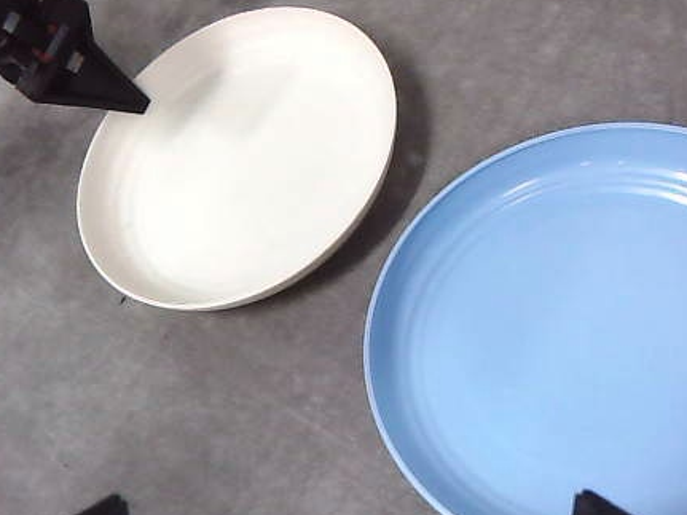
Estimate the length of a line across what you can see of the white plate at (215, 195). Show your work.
Physical size ≈ 20.0 cm
Opposite edges: (114, 284), (364, 34)
Size in the image = sqrt((364 - 114)^2 + (284 - 34)^2) = 354 px
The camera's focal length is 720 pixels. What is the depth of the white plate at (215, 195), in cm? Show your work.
Distance = focal length * physical size / size in the image = 720 * 20.0 / 354 = 40.7 cm
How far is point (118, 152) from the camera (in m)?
0.45
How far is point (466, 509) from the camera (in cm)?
29.7
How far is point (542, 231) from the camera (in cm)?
34.4
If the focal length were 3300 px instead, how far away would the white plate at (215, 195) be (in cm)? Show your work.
Distance = focal length * physical size / size in the image = 3300 * 20.0 / 354 = 186.4 cm
